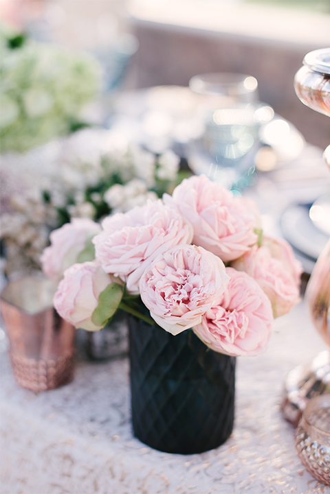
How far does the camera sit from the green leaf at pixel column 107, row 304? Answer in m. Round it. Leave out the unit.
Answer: 0.62
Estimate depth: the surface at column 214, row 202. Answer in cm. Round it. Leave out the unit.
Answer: 63
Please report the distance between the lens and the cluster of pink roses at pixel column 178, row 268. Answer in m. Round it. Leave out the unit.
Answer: 0.57
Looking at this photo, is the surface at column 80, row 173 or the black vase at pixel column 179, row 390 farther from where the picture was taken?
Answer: surface at column 80, row 173
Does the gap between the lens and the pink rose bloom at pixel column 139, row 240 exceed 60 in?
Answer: no
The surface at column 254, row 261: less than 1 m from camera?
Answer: yes
